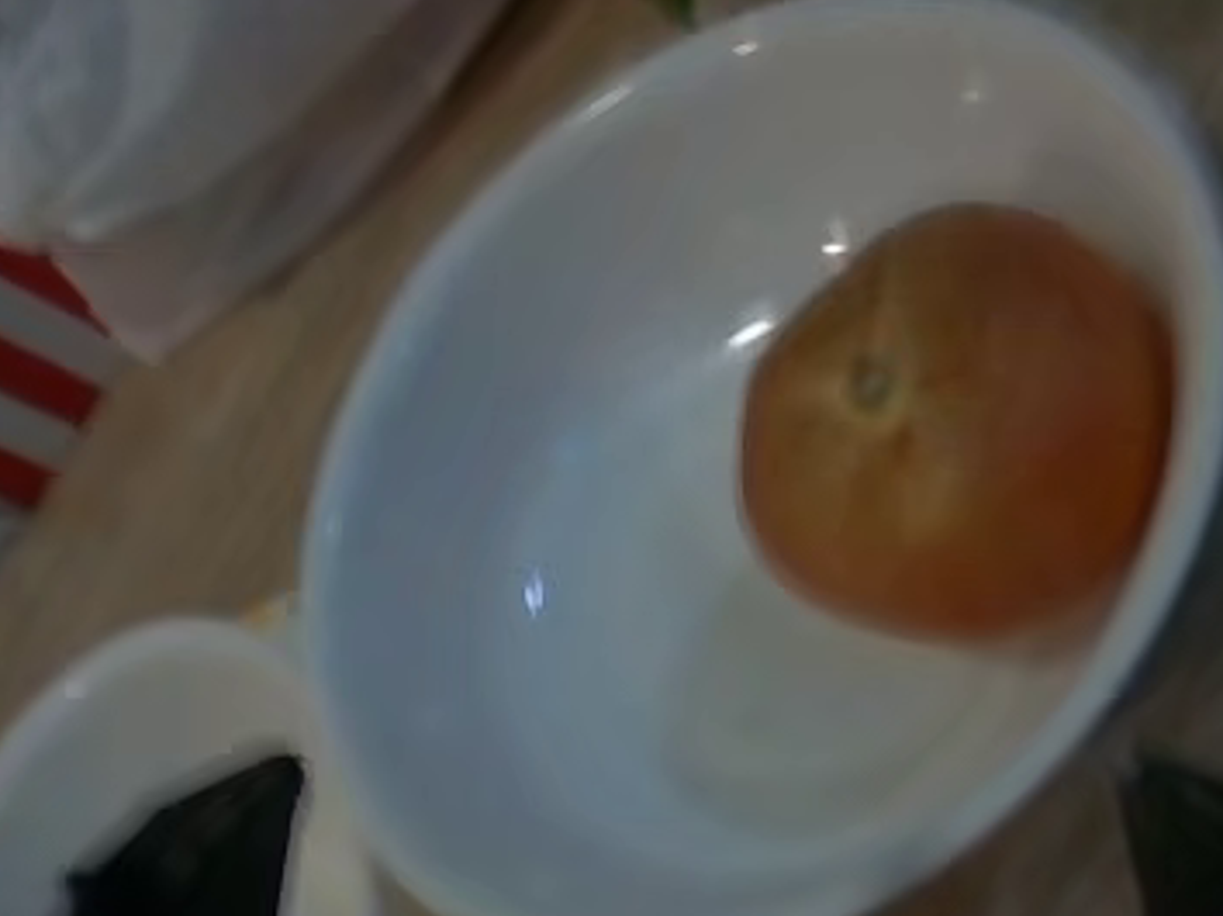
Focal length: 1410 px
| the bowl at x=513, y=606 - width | 15 cm |
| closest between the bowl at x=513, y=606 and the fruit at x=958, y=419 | the fruit |
